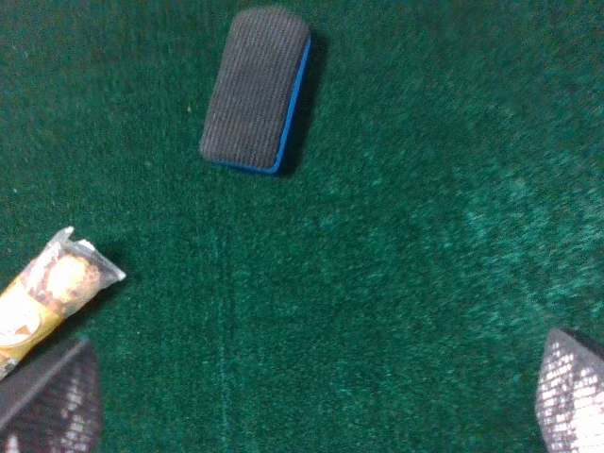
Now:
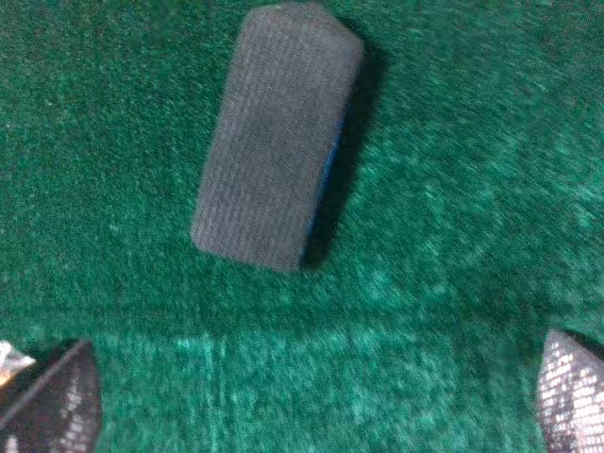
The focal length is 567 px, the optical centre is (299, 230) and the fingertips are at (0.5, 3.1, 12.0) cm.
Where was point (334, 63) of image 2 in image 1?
[291, 34]
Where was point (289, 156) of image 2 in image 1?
[264, 89]
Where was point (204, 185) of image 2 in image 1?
[208, 114]
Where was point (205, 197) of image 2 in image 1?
[209, 121]
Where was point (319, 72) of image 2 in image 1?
[281, 40]
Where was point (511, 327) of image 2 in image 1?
[430, 201]
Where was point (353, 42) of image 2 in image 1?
[303, 23]
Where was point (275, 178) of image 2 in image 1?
[255, 103]
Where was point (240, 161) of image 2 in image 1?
[232, 95]
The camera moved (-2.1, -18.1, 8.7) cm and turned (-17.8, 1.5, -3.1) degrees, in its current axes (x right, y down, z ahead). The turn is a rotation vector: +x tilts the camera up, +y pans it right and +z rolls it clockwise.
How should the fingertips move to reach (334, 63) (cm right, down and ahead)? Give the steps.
Same point in image 1: (291, 34)
Lens distortion: small
Without the rotation = (291, 34) rotated by (17.8, -1.5, 3.1) degrees = (291, -196)
Shift in y = -196 - 63 = -259 px
Pixels from centre = -196 - 230 = -426 px
Depth = (focal length * move down - pixels from centre * move ahead) / shift = (567 * (-18.1) - (-426) * 8.7) / (-259) = (-10262.7 - (-3706.2)) / (-259) = -6556.5 / (-259) = 25.3 cm
Right of the camera = (x - centre x) * depth / focal length = (334 - 299) * 25.3 / 567 = 1.6 cm
Down from the camera = (y - centre y) * depth / focal length = (63 - 230) * 25.3 / 567 = -7.5 cm
From the fingertips = (right, down, depth) - fingertips = (1.6, -7.5, 25.3) - (0.5, 3.1, 12.0) = (1.1, -10.6, 13.3) cm
Between the fingers? no
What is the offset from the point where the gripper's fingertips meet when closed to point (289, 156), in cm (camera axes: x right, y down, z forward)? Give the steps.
Same point in image 1: (264, 89)
Lens distortion: small
Without the rotation = (264, 89) rotated by (17.8, -1.5, 3.1) degrees = (257, -124)
Shift in y = -124 - 156 = -280 px
Pixels from centre = -124 - 230 = -354 px
Depth = (focal length * move down - pixels from centre * move ahead) / shift = (567 * (-18.1) - (-354) * 8.7) / (-280) = (-10262.7 - (-3079.8)) / (-280) = -7182.9 / (-280) = 25.7 cm
Right of the camera = (x - centre x) * depth / focal length = (289 - 299) * 25.7 / 567 = -0.5 cm
Down from the camera = (y - centre y) * depth / focal length = (156 - 230) * 25.7 / 567 = -3.4 cm
From the fingertips = (right, down, depth) - fingertips = (-0.5, -3.4, 25.7) - (0.5, 3.1, 12.0) = (-1.0, -6.5, 13.7) cm
Between the fingers? no
